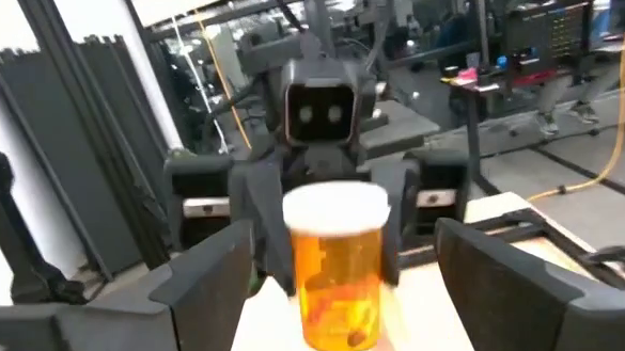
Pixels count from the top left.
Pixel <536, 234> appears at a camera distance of 0.65 m.
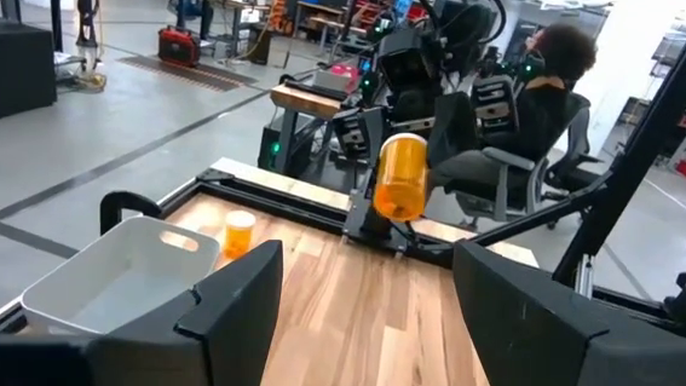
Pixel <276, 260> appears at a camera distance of 0.09 m.
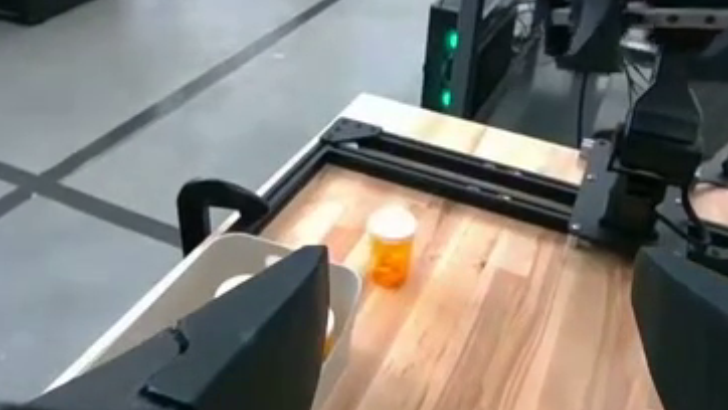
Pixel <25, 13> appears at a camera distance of 3.05 m.
